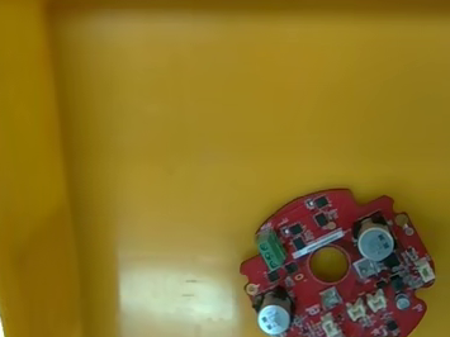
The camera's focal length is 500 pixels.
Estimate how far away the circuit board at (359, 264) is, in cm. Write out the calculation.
True size ≈ 9.0 cm
Edges: (251, 301), (423, 244)
Size in pixels = √((423 − 251)² + (301 − 244)²) = 181 px
Distance = focal length × true size ÷ size in pixels = 500 × 9.0 ÷ 181 = 24.9 cm
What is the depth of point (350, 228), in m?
0.244
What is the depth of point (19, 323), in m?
0.218
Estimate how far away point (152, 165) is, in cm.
24.9
